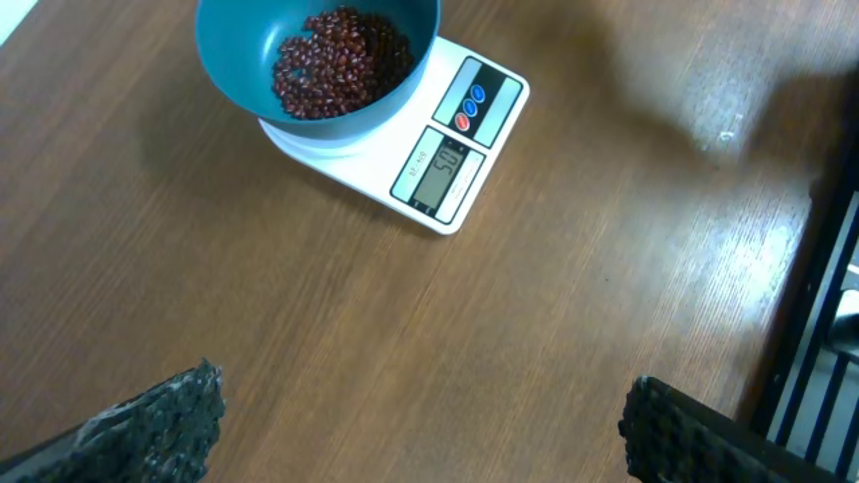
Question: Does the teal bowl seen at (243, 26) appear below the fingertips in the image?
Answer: No.

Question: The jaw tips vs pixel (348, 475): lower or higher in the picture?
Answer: The jaw tips are higher in the picture.

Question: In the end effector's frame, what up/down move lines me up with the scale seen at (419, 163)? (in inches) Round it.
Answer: It's 1 inch down in the gripper's frame.

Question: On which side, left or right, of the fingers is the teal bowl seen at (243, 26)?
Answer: Left, judging by the image.

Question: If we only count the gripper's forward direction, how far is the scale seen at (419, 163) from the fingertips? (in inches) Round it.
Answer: Roughly 11 inches ahead of the tips.

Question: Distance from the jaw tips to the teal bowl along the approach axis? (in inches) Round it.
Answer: Around 12 inches to go.

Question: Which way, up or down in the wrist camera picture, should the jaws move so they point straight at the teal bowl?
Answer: Up, in the image.

